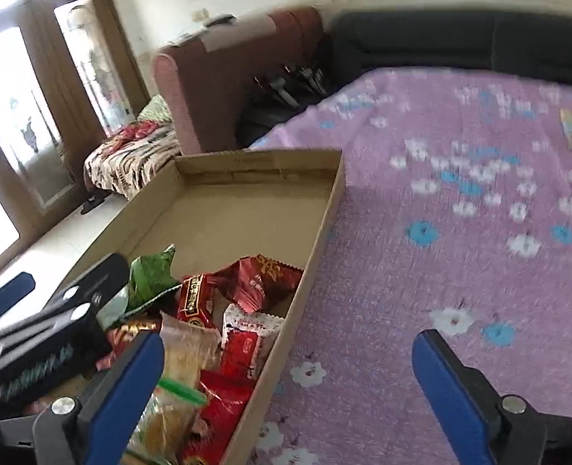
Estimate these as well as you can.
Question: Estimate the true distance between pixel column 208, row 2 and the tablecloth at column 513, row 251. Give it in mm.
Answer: 2581 mm.

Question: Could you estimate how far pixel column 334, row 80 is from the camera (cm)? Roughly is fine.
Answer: 155 cm.

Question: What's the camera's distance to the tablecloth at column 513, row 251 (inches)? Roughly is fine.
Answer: 8 in.

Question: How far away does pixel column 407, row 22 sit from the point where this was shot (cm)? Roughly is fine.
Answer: 125 cm.

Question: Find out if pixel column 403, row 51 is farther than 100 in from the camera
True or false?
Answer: False.

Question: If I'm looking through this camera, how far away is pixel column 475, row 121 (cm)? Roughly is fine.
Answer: 39 cm.

